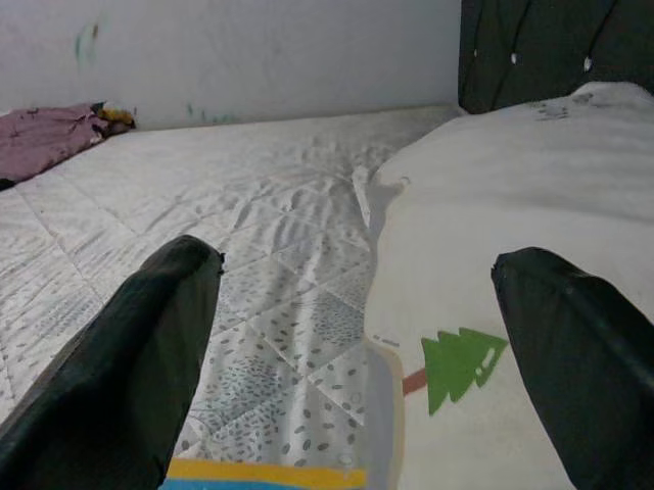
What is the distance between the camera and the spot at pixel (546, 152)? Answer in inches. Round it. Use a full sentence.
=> Measured from the camera, the spot at pixel (546, 152) is 11 inches away.
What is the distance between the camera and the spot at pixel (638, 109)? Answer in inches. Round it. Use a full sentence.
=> Measured from the camera, the spot at pixel (638, 109) is 13 inches away.
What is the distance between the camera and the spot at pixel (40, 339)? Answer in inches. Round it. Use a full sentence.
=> Measured from the camera, the spot at pixel (40, 339) is 17 inches away.
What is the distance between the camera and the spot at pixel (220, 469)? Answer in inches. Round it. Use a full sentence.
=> Measured from the camera, the spot at pixel (220, 469) is 11 inches away.
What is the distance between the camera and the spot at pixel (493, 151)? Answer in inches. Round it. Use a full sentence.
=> Measured from the camera, the spot at pixel (493, 151) is 12 inches away.
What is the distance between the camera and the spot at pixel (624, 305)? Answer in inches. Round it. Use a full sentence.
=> Measured from the camera, the spot at pixel (624, 305) is 3 inches away.
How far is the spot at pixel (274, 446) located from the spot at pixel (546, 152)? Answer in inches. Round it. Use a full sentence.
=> A string stretched from the spot at pixel (274, 446) to the spot at pixel (546, 152) would measure 11 inches.
